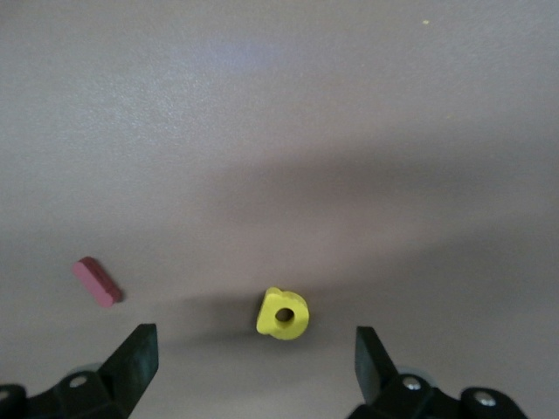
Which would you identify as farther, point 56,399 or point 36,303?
point 36,303

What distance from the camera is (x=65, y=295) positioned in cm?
18.1

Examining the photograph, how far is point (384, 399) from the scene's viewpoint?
9.7 centimetres

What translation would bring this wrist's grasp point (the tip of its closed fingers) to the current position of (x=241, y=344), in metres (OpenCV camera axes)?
(-0.011, 0.014, 0.022)

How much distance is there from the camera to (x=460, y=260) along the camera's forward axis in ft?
0.568

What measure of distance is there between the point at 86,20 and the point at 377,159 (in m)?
0.149

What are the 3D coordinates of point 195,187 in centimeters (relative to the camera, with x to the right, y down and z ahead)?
(-4.3, -1.2, 16.8)

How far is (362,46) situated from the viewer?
153mm

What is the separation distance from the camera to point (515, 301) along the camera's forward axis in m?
0.177

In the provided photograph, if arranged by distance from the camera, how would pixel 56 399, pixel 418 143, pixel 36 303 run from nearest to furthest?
pixel 56 399 < pixel 418 143 < pixel 36 303

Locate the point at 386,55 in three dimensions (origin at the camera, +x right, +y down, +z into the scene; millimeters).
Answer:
(48, -71, 154)

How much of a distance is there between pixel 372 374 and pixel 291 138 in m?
0.106

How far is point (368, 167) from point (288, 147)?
0.130 ft

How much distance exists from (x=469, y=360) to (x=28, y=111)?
10.32 inches

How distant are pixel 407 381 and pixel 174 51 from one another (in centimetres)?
16.3

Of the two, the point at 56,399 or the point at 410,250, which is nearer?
the point at 56,399

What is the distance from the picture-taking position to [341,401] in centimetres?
19.2

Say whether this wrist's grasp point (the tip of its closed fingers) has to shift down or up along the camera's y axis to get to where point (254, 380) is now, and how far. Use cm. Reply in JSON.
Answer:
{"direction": "down", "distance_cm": 3.6}

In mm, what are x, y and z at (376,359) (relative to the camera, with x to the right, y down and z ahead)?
(34, 52, 119)

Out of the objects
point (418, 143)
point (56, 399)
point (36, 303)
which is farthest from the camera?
point (36, 303)

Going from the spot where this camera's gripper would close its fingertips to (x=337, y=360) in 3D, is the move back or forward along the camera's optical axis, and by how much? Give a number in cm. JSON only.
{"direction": "forward", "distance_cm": 2.3}

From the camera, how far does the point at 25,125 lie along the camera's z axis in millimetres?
163

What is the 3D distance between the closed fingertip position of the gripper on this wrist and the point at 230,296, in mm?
27

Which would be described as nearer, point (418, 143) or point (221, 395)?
point (418, 143)

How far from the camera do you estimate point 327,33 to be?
0.499ft

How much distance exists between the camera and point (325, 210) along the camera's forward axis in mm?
169

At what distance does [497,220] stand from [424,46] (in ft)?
0.302
